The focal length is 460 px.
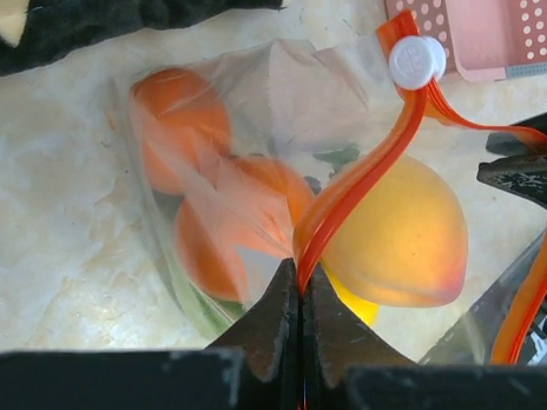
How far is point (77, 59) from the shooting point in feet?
1.104

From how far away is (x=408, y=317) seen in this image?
469 mm

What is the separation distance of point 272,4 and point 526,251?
43.2cm

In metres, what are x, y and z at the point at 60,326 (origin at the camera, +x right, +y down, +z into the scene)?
(-0.150, 0.086, 0.330)

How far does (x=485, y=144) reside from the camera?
215 mm

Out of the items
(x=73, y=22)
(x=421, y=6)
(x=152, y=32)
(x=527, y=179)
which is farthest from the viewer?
(x=421, y=6)

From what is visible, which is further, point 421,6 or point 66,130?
point 421,6

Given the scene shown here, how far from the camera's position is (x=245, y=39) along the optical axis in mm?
394

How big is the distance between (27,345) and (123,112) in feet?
0.582

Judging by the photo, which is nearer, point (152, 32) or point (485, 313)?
point (152, 32)

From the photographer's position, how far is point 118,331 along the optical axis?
347mm

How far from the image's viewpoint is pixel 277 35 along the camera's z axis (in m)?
0.408

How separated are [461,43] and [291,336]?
51.1cm

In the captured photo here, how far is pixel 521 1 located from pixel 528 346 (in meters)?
0.420

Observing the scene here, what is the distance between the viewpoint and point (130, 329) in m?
0.351

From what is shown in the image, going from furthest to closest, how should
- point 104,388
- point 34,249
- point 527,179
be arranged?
point 34,249 > point 527,179 > point 104,388

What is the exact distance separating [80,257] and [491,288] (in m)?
0.443

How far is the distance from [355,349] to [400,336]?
418 mm

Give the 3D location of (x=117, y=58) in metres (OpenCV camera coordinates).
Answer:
(-0.115, -0.109, 0.349)

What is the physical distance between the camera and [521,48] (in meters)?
0.538

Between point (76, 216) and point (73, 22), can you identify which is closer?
point (73, 22)

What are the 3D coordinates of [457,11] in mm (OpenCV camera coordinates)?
(206, -216, 503)

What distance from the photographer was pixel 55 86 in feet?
1.086
